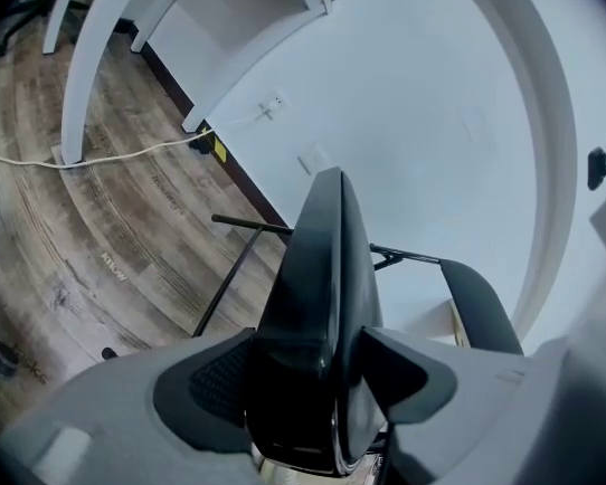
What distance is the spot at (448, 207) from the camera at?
589 millimetres
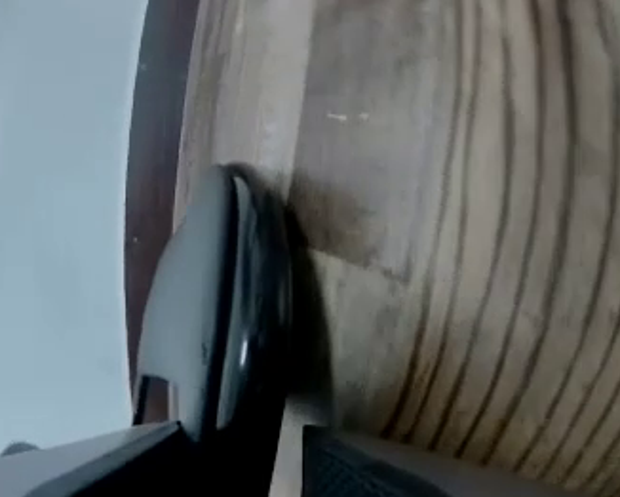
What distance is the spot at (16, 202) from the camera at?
329 millimetres
